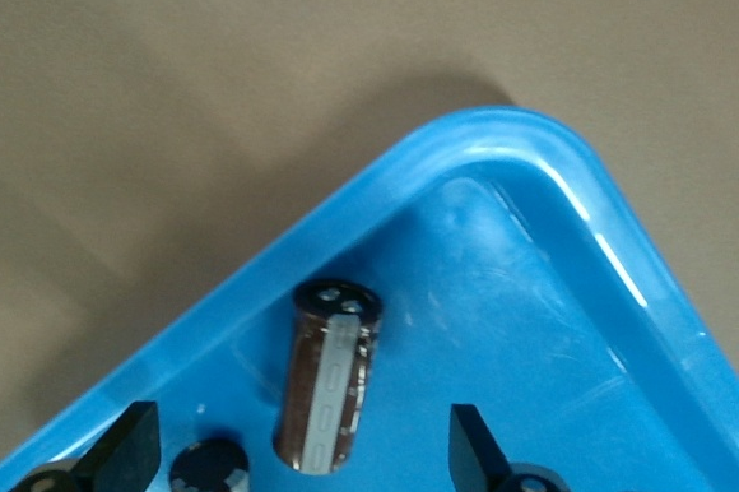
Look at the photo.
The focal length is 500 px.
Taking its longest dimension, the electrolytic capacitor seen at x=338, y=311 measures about 2.6 inches.
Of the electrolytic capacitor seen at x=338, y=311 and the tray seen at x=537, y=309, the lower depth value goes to the electrolytic capacitor.
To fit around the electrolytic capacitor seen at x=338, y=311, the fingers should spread 1.0 inches.
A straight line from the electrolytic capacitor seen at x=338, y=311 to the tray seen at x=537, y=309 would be 2.9 inches long.
